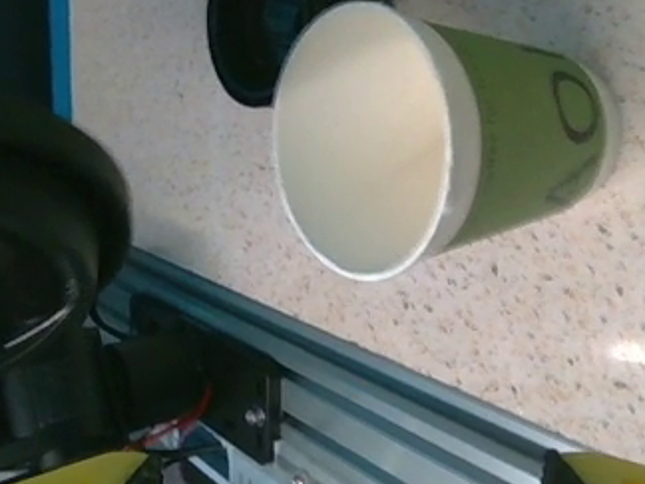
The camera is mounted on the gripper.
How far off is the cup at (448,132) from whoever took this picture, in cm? 21.5 cm.
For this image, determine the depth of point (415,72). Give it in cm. 29.9 cm.
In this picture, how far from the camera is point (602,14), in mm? 291 mm.
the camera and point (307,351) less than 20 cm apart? No.
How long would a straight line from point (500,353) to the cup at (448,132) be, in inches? 6.6 in.
